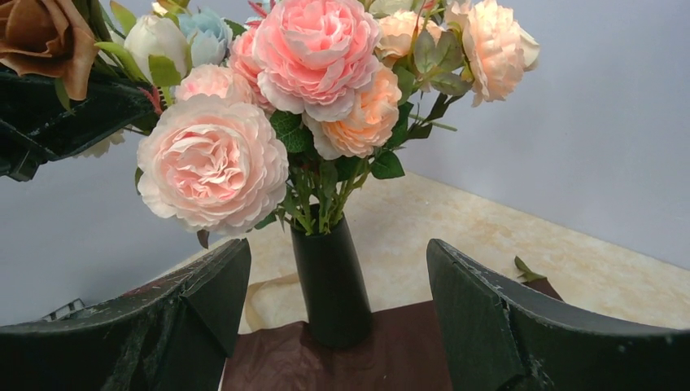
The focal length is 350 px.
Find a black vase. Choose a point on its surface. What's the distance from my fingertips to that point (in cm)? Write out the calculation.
Where the fingertips would meet: at (335, 246), depth ≈ 14.9 cm
Black vase: at (329, 270), depth ≈ 45.1 cm
Ahead = object depth − fingertip depth = 45.1 − 14.9 = 30.2 cm
Right of the fingertips ≈ -1.7 cm
Down from the fingertips ≈ 7.3 cm
Straight-line distance = √(ahead² + right² + down²) = √(30.2² + (-1.7)² + 7.3²) = 31.1 cm
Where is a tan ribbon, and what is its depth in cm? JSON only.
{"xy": [255, 321], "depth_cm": 58.5}
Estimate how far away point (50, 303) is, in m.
0.645
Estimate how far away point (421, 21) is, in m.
0.263
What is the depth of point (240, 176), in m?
0.176
